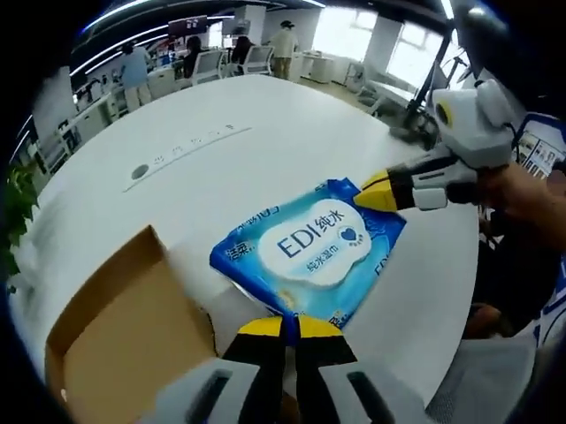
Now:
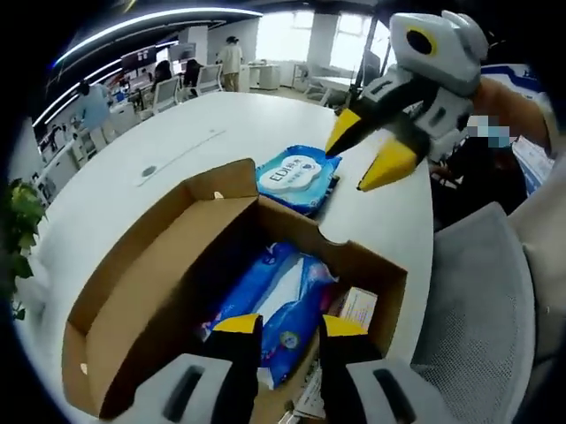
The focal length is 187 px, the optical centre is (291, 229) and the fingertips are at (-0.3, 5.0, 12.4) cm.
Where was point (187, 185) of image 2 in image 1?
[155, 231]
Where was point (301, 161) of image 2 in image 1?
[341, 217]
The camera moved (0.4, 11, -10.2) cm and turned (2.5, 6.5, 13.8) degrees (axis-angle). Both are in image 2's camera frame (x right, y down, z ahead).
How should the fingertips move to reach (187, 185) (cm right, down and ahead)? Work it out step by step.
Match in image 1: (155, 231)
Lens distortion: too large to triangulate
Depth by eye: about 24.3 cm
Right of the camera: about -15.5 cm
Down from the camera: about -6.7 cm
From the fingertips = (right, down, depth) - fingertips = (-15.5, -6.7, 24.3) - (-0.3, 5.0, 12.4) = (-15.2, -11.7, 11.9) cm
Between the fingers? no
